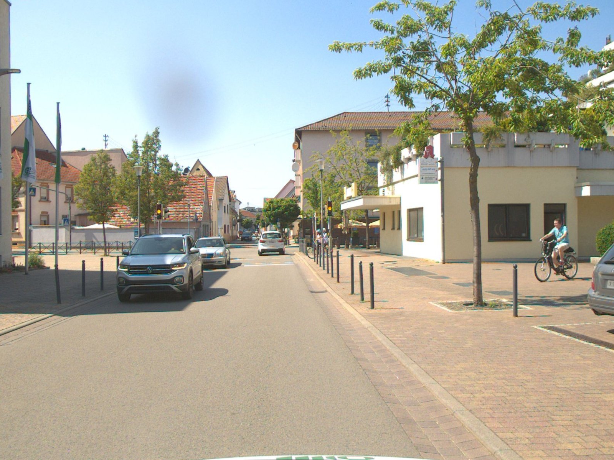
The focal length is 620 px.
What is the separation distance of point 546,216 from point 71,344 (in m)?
24.2

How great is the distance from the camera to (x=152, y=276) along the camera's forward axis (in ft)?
47.0

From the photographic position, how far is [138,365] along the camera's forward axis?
286 inches

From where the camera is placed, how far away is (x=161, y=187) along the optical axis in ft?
124

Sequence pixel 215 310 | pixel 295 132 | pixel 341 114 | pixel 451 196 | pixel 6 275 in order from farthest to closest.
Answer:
pixel 341 114, pixel 295 132, pixel 451 196, pixel 6 275, pixel 215 310

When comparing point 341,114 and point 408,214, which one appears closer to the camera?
point 408,214

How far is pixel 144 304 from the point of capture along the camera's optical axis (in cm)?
1426

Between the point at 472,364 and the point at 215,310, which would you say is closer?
the point at 472,364

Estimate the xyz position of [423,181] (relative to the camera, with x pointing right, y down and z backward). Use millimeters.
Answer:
(4886, -1929, -26118)

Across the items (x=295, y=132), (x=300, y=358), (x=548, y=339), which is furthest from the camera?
(x=295, y=132)

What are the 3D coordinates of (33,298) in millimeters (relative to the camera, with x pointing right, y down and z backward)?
(-7074, 1677, -15847)

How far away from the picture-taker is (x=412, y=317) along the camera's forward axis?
11.3 m

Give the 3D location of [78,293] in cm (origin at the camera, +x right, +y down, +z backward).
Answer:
(-639, 168, -1717)

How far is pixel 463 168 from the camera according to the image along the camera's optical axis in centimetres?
2671

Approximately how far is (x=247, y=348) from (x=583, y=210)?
2403 cm

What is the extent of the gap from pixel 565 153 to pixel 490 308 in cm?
1718

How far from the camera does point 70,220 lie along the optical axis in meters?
62.6

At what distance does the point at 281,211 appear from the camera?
2548 inches

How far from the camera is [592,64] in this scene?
1075 cm

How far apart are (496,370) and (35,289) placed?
15.0 metres

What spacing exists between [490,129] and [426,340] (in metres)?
19.3

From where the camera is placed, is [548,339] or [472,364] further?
[548,339]

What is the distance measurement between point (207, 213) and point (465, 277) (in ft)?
169
